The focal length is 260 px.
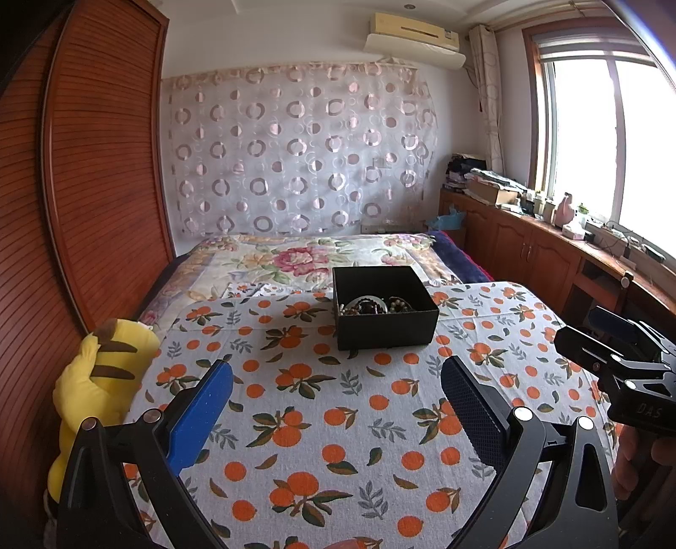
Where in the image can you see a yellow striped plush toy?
[99,380]

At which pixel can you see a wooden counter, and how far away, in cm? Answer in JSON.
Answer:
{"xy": [549, 248], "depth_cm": 108.9}

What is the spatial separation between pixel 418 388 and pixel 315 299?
224 millimetres

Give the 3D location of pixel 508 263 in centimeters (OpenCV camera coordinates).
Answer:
(112.8, -15.7, 145.4)

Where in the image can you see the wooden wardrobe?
(84, 190)

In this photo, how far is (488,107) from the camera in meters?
1.520

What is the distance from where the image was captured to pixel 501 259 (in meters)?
1.519

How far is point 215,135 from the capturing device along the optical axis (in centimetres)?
166.4

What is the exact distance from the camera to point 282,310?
1.327 feet

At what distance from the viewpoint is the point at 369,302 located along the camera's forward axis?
0.354 meters

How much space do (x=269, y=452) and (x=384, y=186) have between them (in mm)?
2194

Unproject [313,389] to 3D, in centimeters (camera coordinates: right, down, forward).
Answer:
(-2.7, 11.2, 27.2)

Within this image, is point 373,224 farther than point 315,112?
Yes

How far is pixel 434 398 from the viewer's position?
0.254 m

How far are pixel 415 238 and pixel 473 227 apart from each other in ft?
2.186

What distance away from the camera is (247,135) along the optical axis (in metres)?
1.722

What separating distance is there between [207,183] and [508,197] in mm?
2350

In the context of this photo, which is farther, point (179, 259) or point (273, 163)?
point (273, 163)

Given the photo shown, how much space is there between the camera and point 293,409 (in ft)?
0.808

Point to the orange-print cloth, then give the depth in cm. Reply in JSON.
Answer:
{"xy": [321, 413], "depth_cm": 24.4}

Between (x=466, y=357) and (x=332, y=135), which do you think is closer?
(x=466, y=357)

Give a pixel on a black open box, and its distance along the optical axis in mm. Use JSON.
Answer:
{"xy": [385, 324], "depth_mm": 306}

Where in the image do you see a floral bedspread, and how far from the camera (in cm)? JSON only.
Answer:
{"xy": [304, 258], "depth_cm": 124.1}
